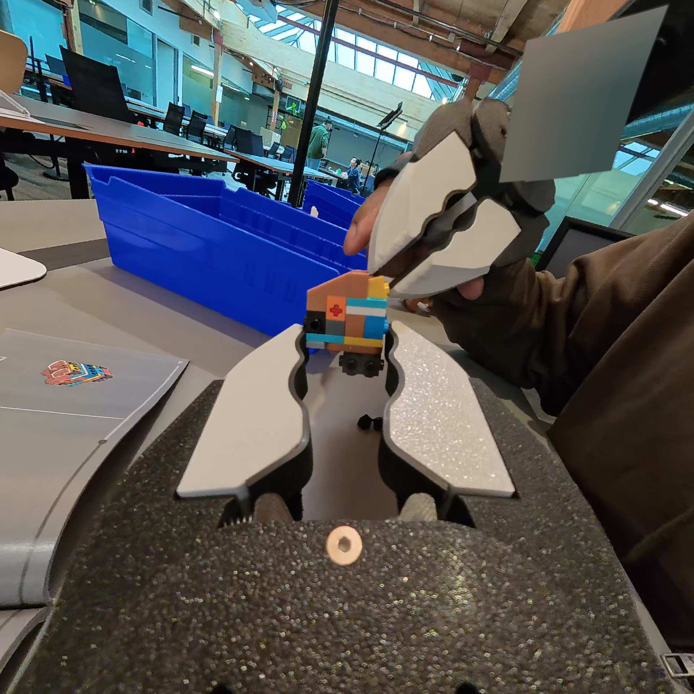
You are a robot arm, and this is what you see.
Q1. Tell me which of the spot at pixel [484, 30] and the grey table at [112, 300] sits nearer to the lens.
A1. The spot at pixel [484, 30] and the grey table at [112, 300] differ in depth, and the closer of them is the grey table at [112, 300].

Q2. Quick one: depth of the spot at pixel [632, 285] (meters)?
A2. From the viewpoint of this photo, the spot at pixel [632, 285] is 0.283 m away.

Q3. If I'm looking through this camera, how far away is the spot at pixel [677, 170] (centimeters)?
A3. The camera sees the spot at pixel [677, 170] at a depth of 356.8 cm.

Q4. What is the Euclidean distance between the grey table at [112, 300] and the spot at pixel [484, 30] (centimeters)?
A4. Measured in 3D, the distance from the grey table at [112, 300] to the spot at pixel [484, 30] is 650.3 cm.

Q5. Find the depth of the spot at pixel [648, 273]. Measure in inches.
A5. The range from the camera to the spot at pixel [648, 273] is 10.8 in.

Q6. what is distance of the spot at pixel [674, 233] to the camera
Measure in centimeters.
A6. The range from the camera to the spot at pixel [674, 233] is 27.5 cm.

